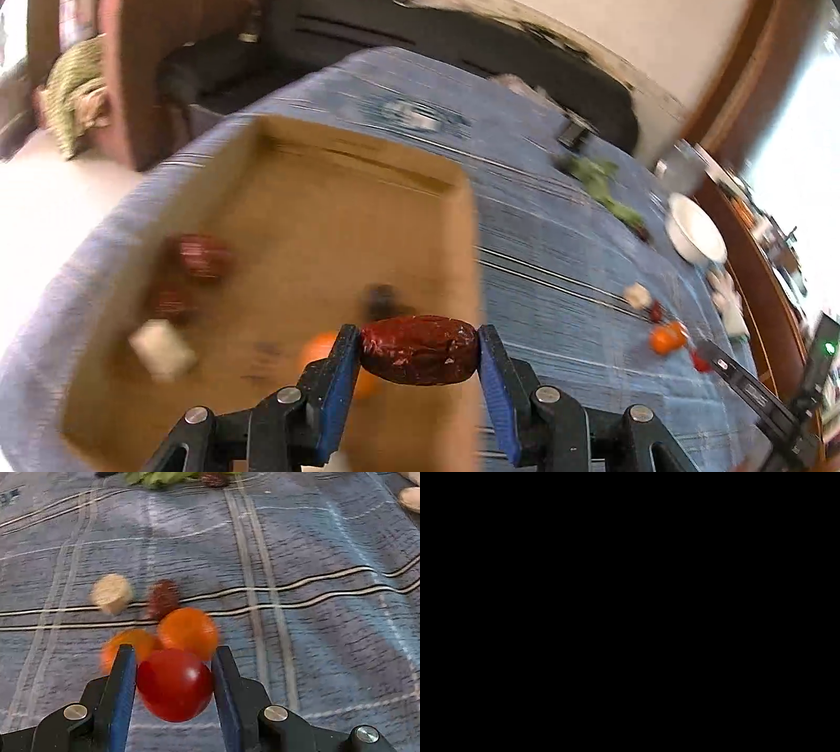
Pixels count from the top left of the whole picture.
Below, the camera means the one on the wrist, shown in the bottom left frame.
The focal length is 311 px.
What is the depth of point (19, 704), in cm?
17.3
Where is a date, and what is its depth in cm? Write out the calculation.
Location: (163, 597)
Endpoints: (148, 599), (179, 602)
Apparent size = sqrt((179 - 148)^2 + (602 - 599)^2) = 31 px
Real size: about 2.0 cm
Depth = focal length * real size / apparent size = 311 * 2.0 / 31 = 20.1 cm
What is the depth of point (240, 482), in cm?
29.4
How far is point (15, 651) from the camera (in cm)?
20.7
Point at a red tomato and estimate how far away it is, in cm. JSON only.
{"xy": [174, 684], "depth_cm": 10.8}
